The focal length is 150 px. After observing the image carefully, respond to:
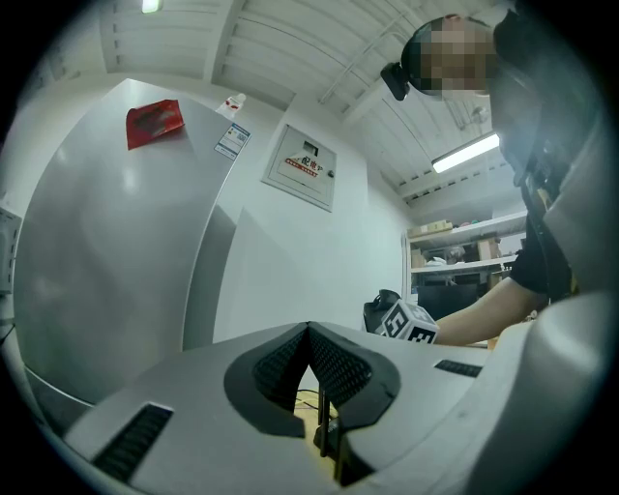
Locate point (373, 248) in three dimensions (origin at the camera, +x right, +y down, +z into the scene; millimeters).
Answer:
(700, 16, 1475)

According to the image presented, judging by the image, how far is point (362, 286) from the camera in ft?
3.194

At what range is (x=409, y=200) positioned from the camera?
7.938 feet

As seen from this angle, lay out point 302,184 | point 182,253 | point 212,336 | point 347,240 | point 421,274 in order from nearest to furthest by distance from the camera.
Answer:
point 182,253 < point 212,336 < point 302,184 < point 347,240 < point 421,274

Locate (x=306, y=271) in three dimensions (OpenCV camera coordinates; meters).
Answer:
(-0.011, 0.127, 0.770)

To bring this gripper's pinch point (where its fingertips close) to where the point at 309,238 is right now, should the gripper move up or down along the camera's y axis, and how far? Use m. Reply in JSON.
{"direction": "up", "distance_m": 0.105}

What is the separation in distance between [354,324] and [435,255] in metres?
1.971

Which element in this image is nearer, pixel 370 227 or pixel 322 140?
pixel 322 140

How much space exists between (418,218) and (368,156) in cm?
145.9

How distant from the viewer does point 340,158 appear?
1.103m

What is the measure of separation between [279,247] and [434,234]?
1897 millimetres

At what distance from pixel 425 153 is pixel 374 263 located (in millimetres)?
1709

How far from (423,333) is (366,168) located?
4.917ft

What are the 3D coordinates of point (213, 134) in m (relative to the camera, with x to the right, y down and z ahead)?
(-0.262, -0.313, 0.301)

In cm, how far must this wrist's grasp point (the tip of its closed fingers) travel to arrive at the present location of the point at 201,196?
36.0

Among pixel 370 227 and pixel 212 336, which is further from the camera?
pixel 370 227

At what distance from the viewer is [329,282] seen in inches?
32.85

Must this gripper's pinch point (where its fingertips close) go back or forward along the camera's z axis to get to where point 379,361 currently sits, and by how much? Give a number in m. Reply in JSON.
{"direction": "back", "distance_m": 0.061}

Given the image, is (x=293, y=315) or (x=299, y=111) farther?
(x=299, y=111)

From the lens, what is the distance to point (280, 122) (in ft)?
2.784

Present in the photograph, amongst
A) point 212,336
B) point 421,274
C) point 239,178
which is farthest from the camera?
point 421,274

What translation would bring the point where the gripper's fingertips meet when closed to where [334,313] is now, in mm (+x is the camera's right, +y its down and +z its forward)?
(147, 343, 709)

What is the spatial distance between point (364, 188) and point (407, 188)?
1525mm

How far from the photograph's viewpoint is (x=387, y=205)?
1.837m

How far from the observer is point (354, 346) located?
2.47 inches

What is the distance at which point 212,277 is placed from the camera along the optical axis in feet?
1.812

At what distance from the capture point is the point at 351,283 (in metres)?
0.924
